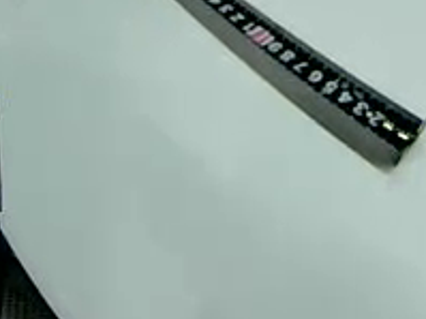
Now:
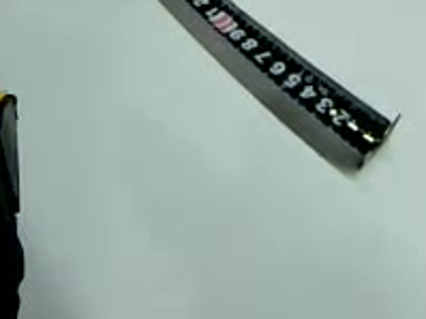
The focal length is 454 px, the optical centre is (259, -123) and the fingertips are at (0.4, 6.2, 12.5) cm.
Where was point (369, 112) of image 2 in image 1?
[402, 112]
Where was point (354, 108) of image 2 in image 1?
[388, 109]
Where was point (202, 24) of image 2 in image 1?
[240, 38]
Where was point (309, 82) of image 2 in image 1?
[345, 88]
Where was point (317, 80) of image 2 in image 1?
[353, 86]
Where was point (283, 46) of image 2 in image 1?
[320, 56]
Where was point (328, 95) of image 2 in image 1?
[364, 99]
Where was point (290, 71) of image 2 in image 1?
[327, 79]
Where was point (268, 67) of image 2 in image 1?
[306, 76]
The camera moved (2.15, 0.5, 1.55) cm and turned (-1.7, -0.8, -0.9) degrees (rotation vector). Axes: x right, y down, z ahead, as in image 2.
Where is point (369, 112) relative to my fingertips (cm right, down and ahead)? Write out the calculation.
In image 1: (402, 112)
Lens distortion: too large to triangulate
Depth ≈ 18.1 cm
Right of the camera ≈ 5.0 cm
Down from the camera ≈ 10.6 cm
Offset = (right, down, depth) - fingertips = (5.0, 10.6, 18.1) - (0.4, 6.2, 12.5) = (4.6, 4.4, 5.6) cm
Between the fingers? no
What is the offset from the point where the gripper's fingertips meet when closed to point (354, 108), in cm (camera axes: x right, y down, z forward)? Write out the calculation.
In image 1: (388, 109)
Lens distortion: too large to triangulate
Depth ≈ 18.4 cm
Right of the camera ≈ 4.3 cm
Down from the camera ≈ 10.5 cm
Offset = (right, down, depth) - fingertips = (4.3, 10.5, 18.4) - (0.4, 6.2, 12.5) = (3.9, 4.3, 5.9) cm
Between the fingers? no
